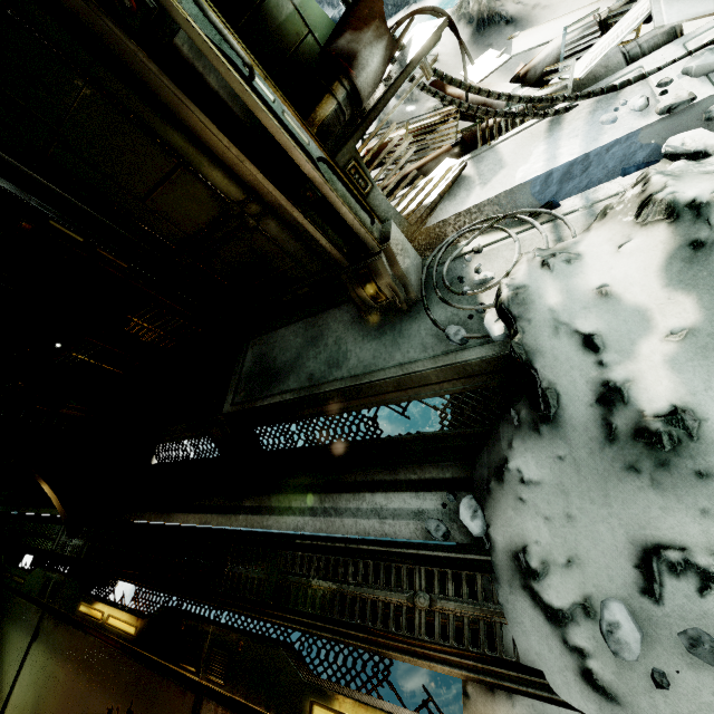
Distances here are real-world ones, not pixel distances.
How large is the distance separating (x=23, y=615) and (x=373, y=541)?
5856 mm

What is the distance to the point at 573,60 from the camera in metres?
2.35

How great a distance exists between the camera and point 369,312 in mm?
2516

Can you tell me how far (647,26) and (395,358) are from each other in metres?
3.23

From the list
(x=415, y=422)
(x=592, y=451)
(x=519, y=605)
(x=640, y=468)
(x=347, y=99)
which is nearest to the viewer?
(x=640, y=468)

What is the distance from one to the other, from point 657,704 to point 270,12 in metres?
3.47

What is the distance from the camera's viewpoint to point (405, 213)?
9.05 feet

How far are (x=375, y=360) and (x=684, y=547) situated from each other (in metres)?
1.69

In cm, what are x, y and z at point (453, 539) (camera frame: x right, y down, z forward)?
(56, 105, 206)

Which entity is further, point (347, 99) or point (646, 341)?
point (347, 99)

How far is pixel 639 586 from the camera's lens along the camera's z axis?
1413mm

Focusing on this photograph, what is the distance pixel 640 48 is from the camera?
226 centimetres

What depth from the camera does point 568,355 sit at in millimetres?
1640

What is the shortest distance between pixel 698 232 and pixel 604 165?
2.85 feet

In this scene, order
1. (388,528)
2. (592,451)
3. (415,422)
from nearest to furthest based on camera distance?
(592,451) < (388,528) < (415,422)

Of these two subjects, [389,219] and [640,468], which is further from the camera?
[389,219]

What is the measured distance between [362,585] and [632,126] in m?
3.14

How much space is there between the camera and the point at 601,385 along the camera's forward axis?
1530 mm

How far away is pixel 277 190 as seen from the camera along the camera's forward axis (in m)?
1.95

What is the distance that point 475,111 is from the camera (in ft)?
7.80

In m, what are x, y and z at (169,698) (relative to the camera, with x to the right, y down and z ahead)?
(-1.47, 2.67, 2.78)

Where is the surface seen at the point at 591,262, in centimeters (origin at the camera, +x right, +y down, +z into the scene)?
(110, -44, 167)
